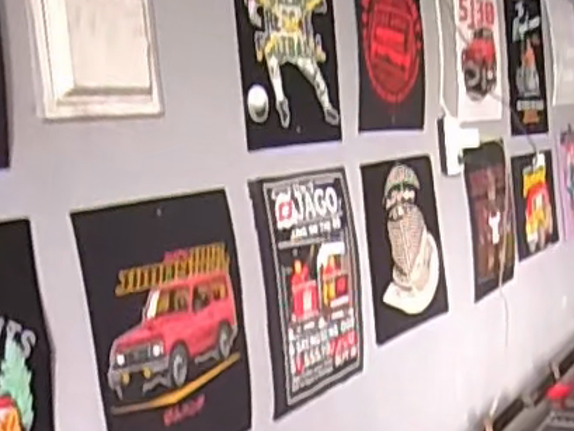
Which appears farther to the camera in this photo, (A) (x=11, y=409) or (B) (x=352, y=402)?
(B) (x=352, y=402)

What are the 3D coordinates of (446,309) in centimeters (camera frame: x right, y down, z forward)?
(42.5, 25.0, 214.2)

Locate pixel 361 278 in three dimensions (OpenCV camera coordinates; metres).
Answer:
(0.159, 0.134, 1.730)

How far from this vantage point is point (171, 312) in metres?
1.235

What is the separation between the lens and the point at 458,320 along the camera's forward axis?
2199mm

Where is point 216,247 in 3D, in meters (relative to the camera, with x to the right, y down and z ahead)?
(-0.112, 0.052, 1.334)

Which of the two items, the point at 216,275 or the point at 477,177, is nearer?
the point at 216,275

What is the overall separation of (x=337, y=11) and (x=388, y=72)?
8.94 inches

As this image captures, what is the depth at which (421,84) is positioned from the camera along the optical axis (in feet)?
6.635

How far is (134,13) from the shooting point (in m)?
1.175

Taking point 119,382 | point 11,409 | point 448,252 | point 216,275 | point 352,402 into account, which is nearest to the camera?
point 11,409

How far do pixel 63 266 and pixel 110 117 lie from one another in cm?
21.9

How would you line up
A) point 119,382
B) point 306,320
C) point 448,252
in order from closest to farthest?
point 119,382 → point 306,320 → point 448,252

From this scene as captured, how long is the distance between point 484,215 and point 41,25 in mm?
1600

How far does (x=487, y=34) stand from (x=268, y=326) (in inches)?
55.83

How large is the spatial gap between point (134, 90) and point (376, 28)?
77.6 centimetres

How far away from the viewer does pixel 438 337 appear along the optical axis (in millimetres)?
2088

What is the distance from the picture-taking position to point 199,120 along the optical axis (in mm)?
1320

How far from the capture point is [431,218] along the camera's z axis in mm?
2041

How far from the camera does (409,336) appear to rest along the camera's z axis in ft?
6.440

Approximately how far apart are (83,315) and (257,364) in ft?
1.313

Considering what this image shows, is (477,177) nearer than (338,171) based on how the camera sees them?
No

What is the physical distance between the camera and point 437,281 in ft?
6.798
